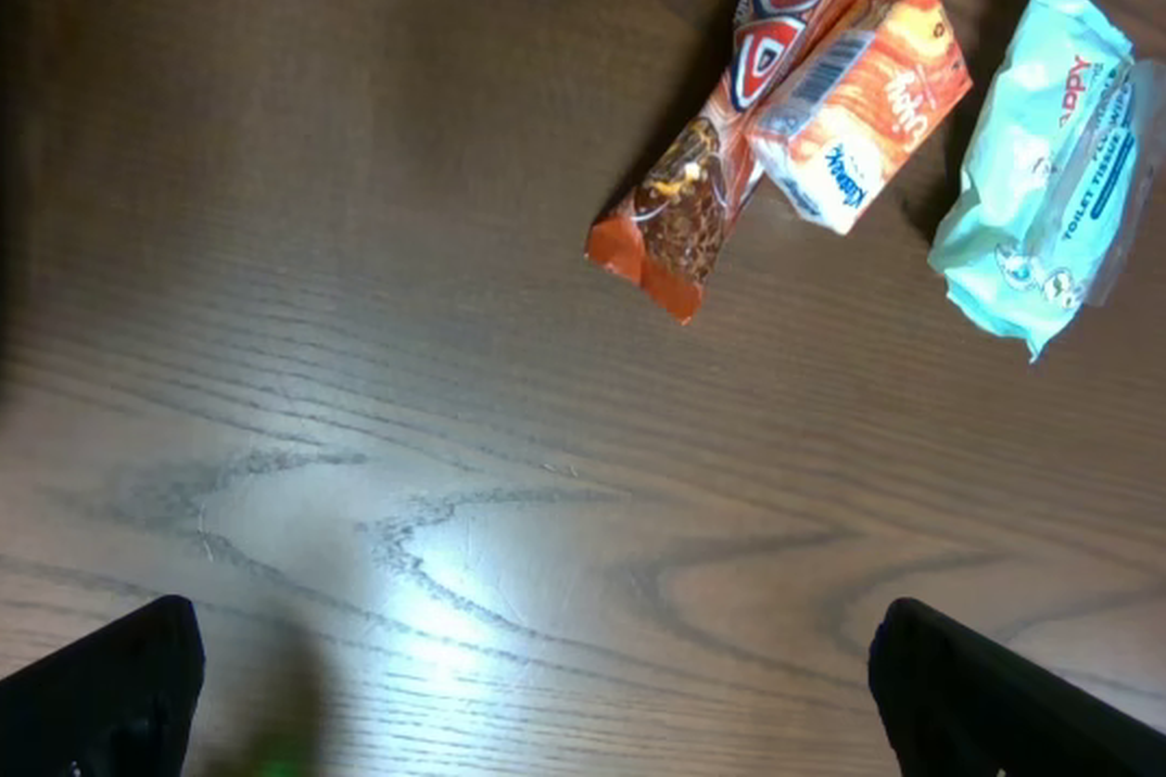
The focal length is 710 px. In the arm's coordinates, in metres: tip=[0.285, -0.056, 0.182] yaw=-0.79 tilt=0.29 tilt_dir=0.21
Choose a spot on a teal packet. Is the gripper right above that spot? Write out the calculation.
Teal packet: at (1080, 122)
Spot straight below the gripper: (454, 368)
Error right in the picture ≈ 0.225 m
Error up in the picture ≈ 0.095 m
Picture right, in the arm's axes = (cos(yaw), sin(yaw)) = (cos(-0.79), sin(-0.79)) = (0.704, -0.710)
Picture up, in the arm's axes = (-sin(yaw), cos(yaw)) = (0.710, 0.704)
Move = error right * picture right + error up * picture up = 0.225 * (0.704, -0.710) + 0.095 * (0.710, 0.704) = (0.226, -0.093) m
Target = tip + move = (0.285, -0.056) + (0.226, -0.093) = (0.511, -0.149) m
Distance to move = sqrt(0.226^2 + (-0.093)^2) = 0.244 m
Lined up (within 0.02 m)? 0.244 >= 0.02, so no
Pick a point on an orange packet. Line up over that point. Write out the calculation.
Orange packet: at (654, 241)
Spot straight below the gripper: (454, 368)
Error right in the picture ≈ 0.070 m
Error up in the picture ≈ 0.051 m
Picture right, in the arm's axes = (cos(yaw), sin(yaw)) = (cos(-0.79), sin(-0.79)) = (0.704, -0.710)
Picture up, in the arm's axes = (-sin(yaw), cos(yaw)) = (0.710, 0.704)
Move = error right * picture right + error up * picture up = 0.070 * (0.704, -0.710) + 0.051 * (0.710, 0.704) = (0.085, -0.014) m
Target = tip + move = (0.285, -0.056) + (0.085, -0.014) = (0.370, -0.070) m
Distance to move = sqrt(0.085^2 + (-0.014)^2) = 0.086 m
Lined up already (within 0.02 m)? 0.086 >= 0.02, so no
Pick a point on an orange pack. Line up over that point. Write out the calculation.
Orange pack: at (863, 103)
Spot straight below the gripper: (454, 368)
Error right in the picture ≈ 0.135 m
Error up in the picture ≈ 0.097 m
Picture right, in the arm's axes = (cos(yaw), sin(yaw)) = (cos(-0.79), sin(-0.79)) = (0.704, -0.710)
Picture up, in the arm's axes = (-sin(yaw), cos(yaw)) = (0.710, 0.704)
Move = error right * picture right + error up * picture up = 0.135 * (0.704, -0.710) + 0.097 * (0.710, 0.704) = (0.164, -0.028) m
Target = tip + move = (0.285, -0.056) + (0.164, -0.028) = (0.449, -0.084) m
Distance to move = sqrt(0.164^2 + (-0.028)^2) = 0.166 m
Lined up already (within 0.02 m)? 0.166 >= 0.02, so no
